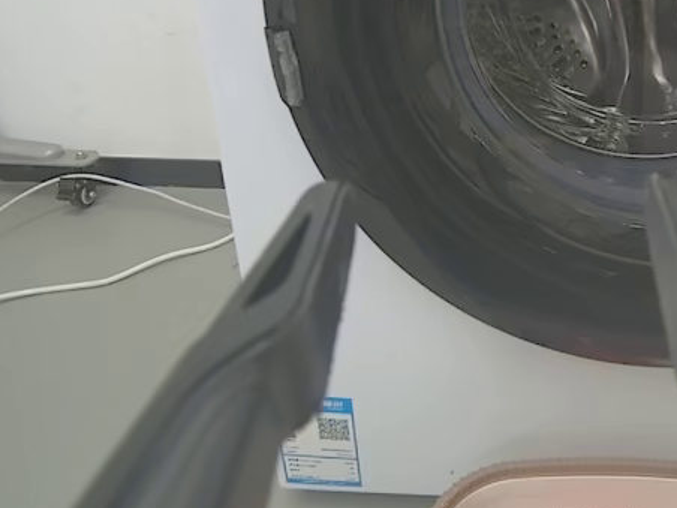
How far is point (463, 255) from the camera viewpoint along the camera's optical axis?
1.613 feet

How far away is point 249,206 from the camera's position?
55.6 cm

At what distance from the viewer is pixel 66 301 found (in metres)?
1.077

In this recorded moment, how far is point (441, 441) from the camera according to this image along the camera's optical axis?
646mm

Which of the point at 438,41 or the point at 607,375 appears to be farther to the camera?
the point at 607,375

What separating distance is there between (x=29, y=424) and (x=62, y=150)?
535 mm

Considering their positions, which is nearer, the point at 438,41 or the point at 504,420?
the point at 438,41

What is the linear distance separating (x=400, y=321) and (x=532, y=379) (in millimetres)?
115

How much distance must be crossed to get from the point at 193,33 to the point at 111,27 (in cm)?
12.5

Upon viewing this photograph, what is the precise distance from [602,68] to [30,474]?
682mm

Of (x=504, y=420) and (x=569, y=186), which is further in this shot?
(x=504, y=420)

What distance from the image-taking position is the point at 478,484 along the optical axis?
549 mm

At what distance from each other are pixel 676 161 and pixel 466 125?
0.156m

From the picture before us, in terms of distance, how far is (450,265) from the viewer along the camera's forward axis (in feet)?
1.629

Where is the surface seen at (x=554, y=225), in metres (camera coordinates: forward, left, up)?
(0.477, -0.142, 0.017)

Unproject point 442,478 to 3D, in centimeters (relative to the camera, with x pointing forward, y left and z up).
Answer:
(67.2, -9.2, -19.6)

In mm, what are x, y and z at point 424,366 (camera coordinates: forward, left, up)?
(602, -68, -89)

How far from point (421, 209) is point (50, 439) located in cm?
56.1

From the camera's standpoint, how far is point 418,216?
0.484 metres

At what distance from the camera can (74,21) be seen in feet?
3.836

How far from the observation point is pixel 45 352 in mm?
999
